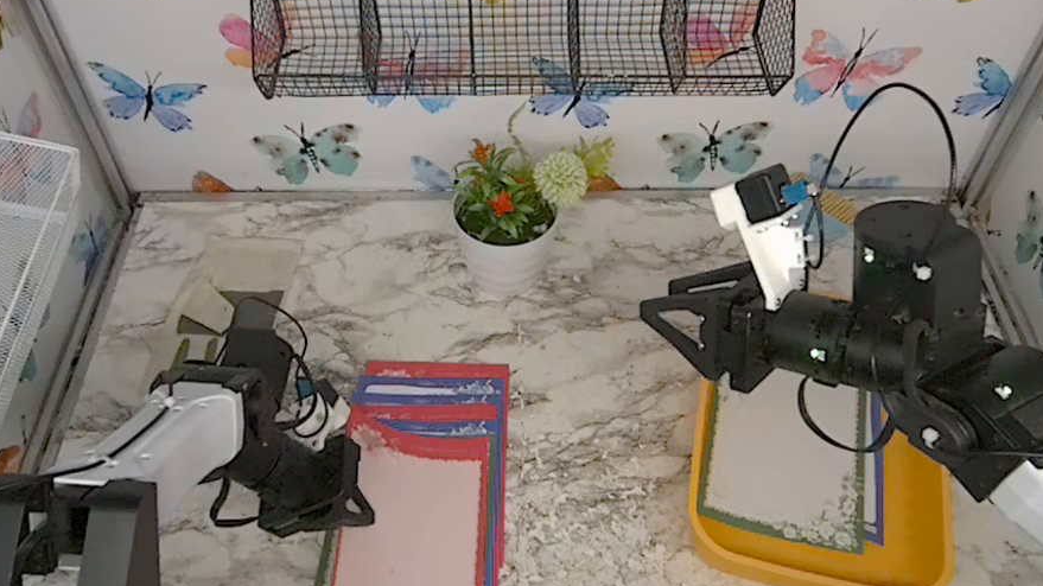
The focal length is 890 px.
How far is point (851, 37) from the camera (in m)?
1.091
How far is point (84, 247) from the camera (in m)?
1.208
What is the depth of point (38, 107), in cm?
107.6
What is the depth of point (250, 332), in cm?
79.4
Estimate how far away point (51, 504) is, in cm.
50.1
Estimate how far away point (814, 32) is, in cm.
108.7
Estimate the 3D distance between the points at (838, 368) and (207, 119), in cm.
88.6
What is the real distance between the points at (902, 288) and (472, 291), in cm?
66.1
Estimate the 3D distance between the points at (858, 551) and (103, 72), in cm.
103.3
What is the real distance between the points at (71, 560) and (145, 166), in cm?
83.3
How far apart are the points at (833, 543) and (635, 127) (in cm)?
57.7
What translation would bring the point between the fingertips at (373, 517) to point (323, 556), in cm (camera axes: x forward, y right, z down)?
0.7, -5.1, 4.1
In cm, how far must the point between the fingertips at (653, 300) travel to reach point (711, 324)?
8.2
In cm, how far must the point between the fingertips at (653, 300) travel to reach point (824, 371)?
14.4
